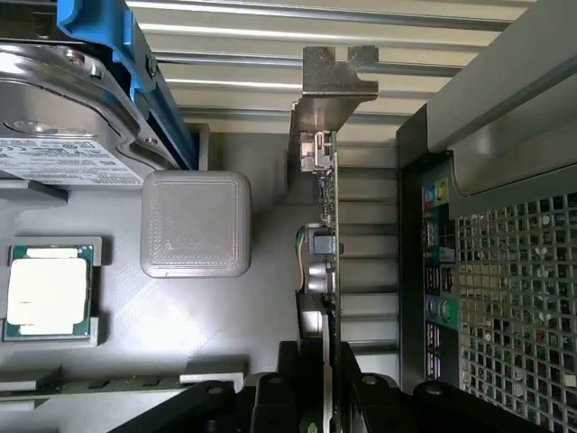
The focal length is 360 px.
Give the pixel coordinates of a grey square block. Return JSON. -> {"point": [196, 225]}
Find the distance between the processor chip and the camera. Use cm. Return JSON. -> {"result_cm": 20.2}
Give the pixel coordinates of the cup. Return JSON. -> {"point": null}
Say whether the hard drive at [54, 118] is located less than 30 centimeters from the camera that shot this. Return JSON. -> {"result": true}
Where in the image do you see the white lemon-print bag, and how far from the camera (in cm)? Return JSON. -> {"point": null, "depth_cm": null}
